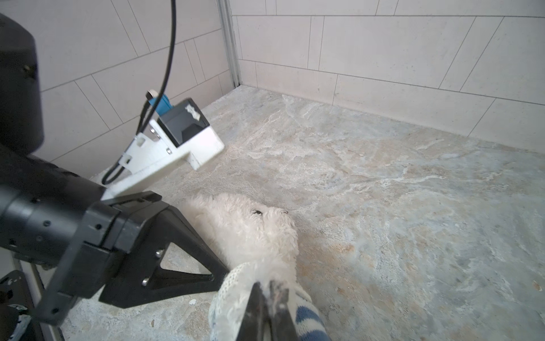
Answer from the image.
In this image, the depth of the spot at 122,268 is roughly one hundred thirty-two millimetres.
The depth at the spot at 68,238 is one hundred twenty millimetres.
In this image, the depth of the spot at 480,322 is roughly two hundred twenty-four millimetres.
The estimated depth of the spot at 388,15 from the camera is four hundred twenty-three millimetres.
The camera's distance to the spot at 196,309 comes out to two hundred sixty-two millimetres.
The spot at 473,291 is at a depth of two hundred forty-four millimetres.
The image puts the spot at 395,259 at a depth of two hundred seventy-eight millimetres.
